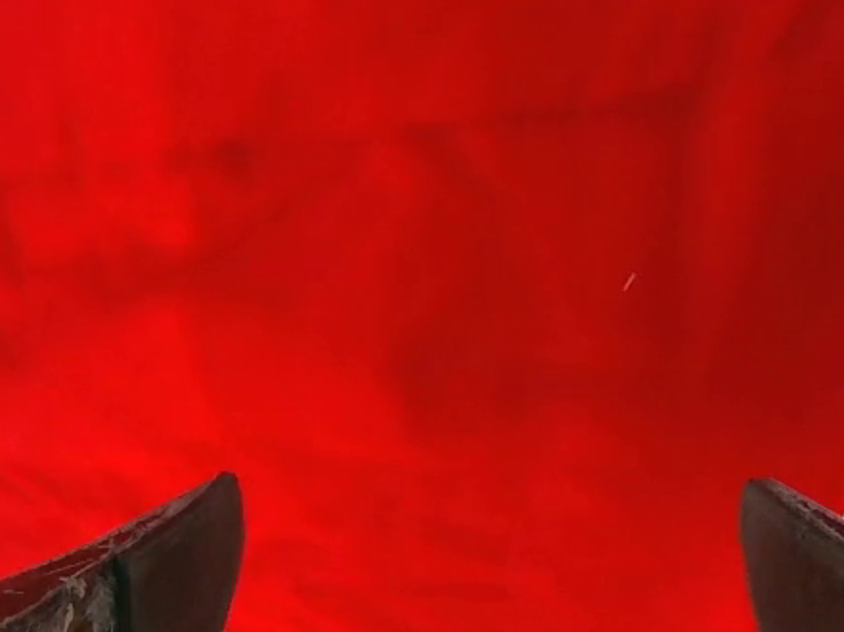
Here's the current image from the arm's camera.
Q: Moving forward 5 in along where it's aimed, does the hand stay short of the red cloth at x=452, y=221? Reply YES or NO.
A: NO.
